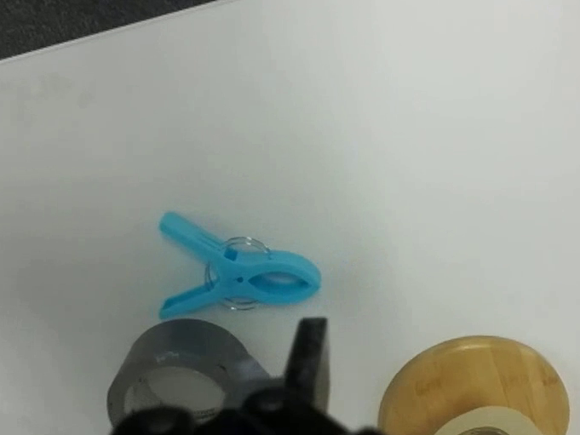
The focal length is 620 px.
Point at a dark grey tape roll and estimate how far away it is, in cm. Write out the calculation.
Location: (176, 356)
Edges: (118, 372), (262, 368)
Apparent size = √((262 − 118)² + (372 − 368)²) = 144 px
Actual size ≈ 10.6 cm
Distance from the camera = focal length × actual size ÷ apparent size = 620 × 10.6 ÷ 144 = 45.6 cm
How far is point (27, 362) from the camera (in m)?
0.507
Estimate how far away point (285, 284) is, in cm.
48.0
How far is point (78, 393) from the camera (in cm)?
52.2
